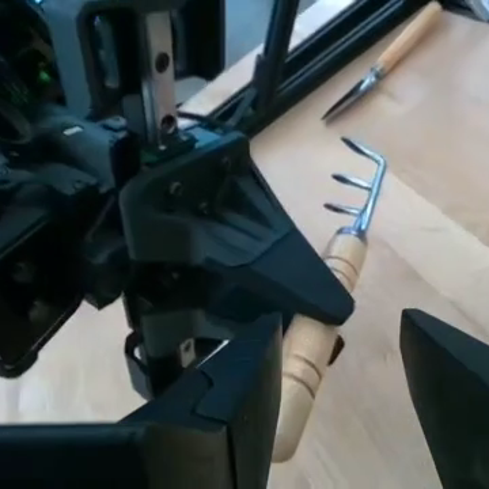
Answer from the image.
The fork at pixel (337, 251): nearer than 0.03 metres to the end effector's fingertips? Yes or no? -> no
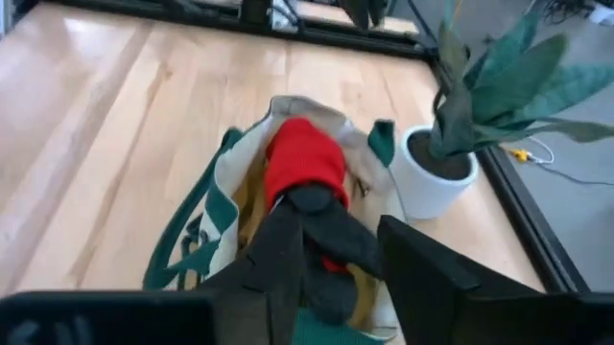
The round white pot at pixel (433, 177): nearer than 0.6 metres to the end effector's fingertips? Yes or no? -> yes
